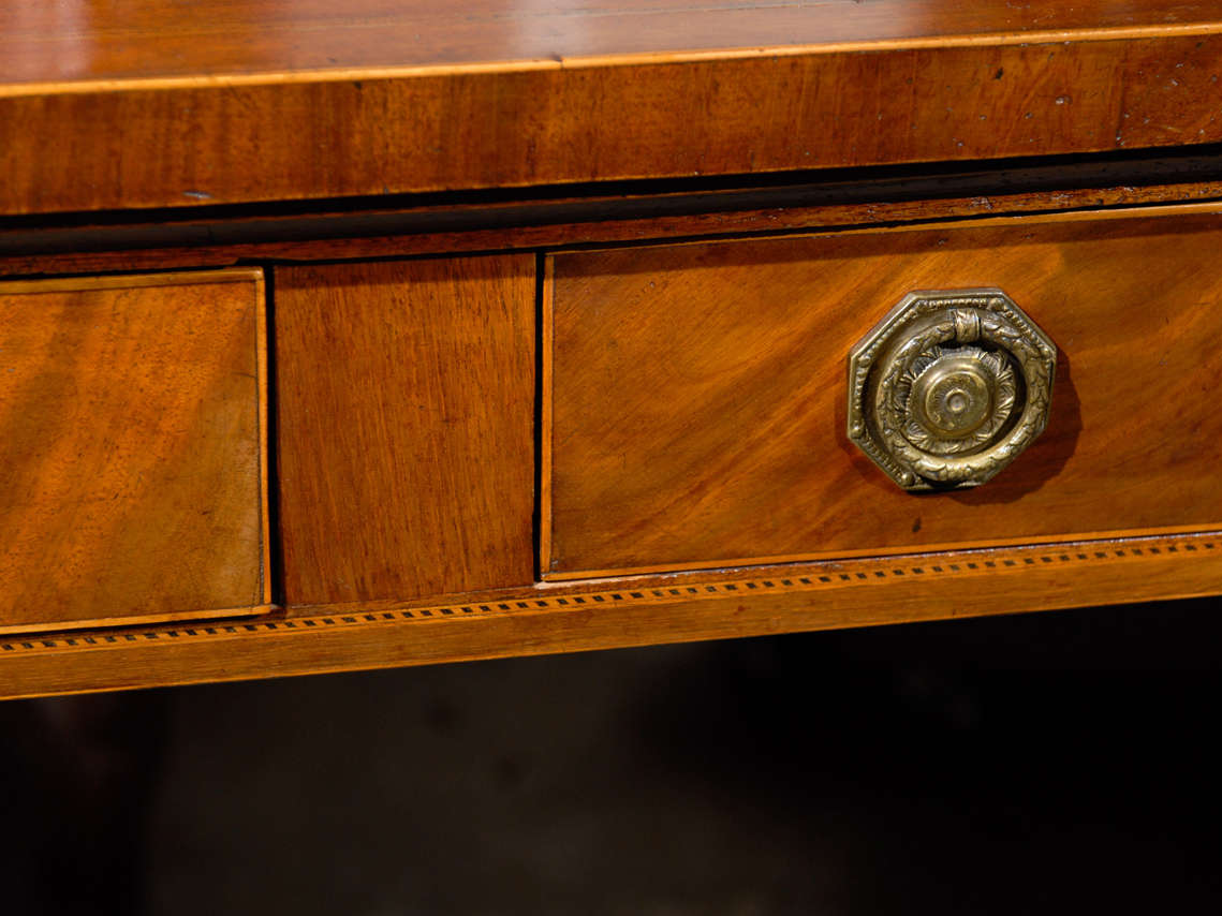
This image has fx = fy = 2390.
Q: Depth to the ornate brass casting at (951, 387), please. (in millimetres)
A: Approximately 602mm.
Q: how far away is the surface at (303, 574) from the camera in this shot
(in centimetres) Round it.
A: I'd estimate 60cm.
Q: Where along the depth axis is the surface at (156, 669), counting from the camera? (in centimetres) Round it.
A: I'd say 60cm.
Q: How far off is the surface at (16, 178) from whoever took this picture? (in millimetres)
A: The surface at (16, 178) sits about 545mm away.
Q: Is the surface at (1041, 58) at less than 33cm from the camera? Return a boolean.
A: False
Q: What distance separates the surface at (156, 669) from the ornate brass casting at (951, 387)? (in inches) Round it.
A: Close to 8in.
